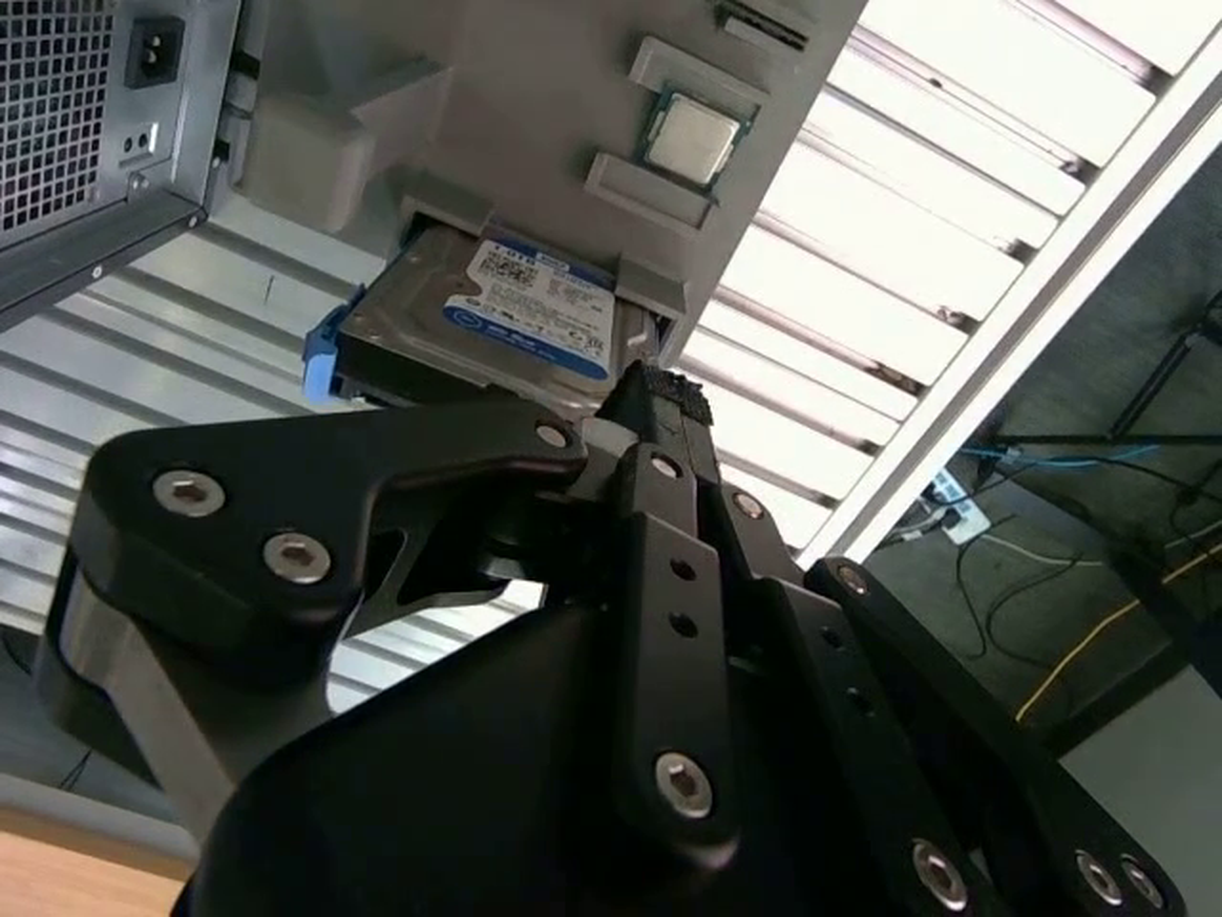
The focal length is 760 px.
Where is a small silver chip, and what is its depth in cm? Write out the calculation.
Pixel: (694, 138)
Endpoints: (653, 123), (728, 157)
Size in the image = √((728 − 653)² + (157 − 123)²) = 82 px
Physical size ≈ 3.4 cm
Depth = focal length × physical size / size in the image = 760 × 3.4 / 82 = 31.5 cm
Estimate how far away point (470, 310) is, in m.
0.258
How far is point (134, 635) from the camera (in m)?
0.069
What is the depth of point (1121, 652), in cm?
158.6
